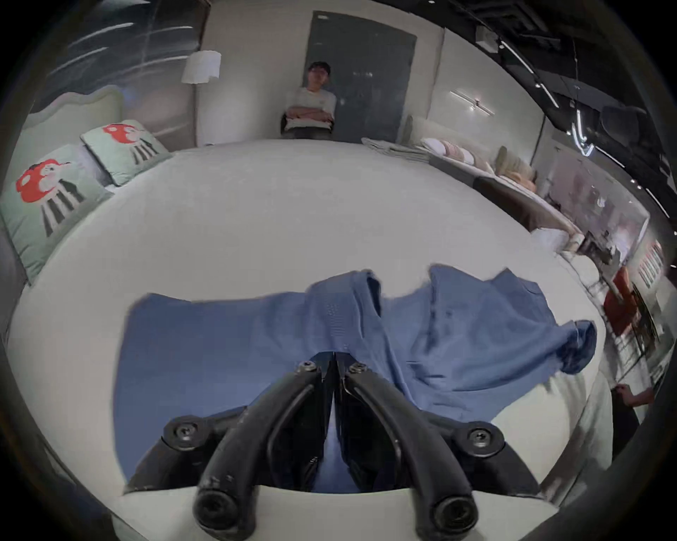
### Can you tell how far point 231,206 is from the camera?
281 millimetres.

### distance camera point 321,95
1277 millimetres.

### What is the direct line distance between point 252,139 and point 175,244?
2549 millimetres.

### Can you tell how far point 499,253 is from the camera?
297 millimetres.

### What's the distance to point 252,139 from the camera position?
1994 millimetres.

### Depth-wise, which is further back, point 454,171 or point 476,372?
Point 454,171.

